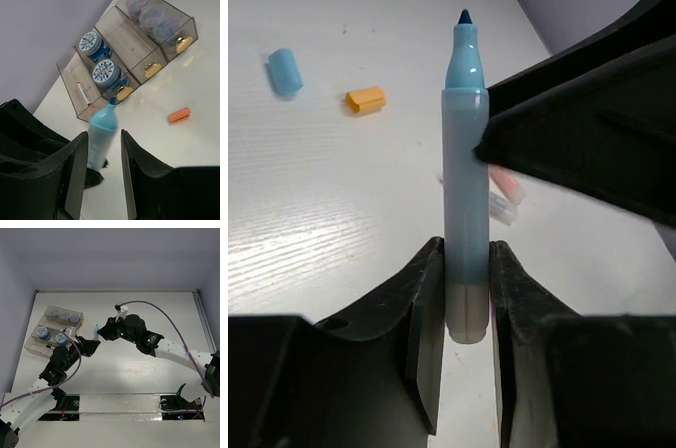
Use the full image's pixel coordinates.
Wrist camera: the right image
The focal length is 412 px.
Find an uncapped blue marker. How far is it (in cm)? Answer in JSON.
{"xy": [466, 196], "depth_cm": 12.2}
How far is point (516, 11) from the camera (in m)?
0.812
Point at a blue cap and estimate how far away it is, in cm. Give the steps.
Location: (284, 70)
Edges: (277, 50), (291, 95)
Span in the image = √((291 - 277)² + (95 - 50)²) = 47 px
Actual span ≈ 4.4 cm
Depth = focal length × actual span / span in the image = 412 × 4.4 / 47 = 38.6 cm
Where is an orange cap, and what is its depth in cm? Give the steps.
Location: (365, 100)
Edges: (348, 104), (384, 97)
Span in the image = √((384 - 348)² + (104 - 97)²) = 37 px
Actual span ≈ 3.9 cm
Depth = focal length × actual span / span in the image = 412 × 3.9 / 37 = 43.4 cm
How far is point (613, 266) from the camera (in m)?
0.589
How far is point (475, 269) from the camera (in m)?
0.127
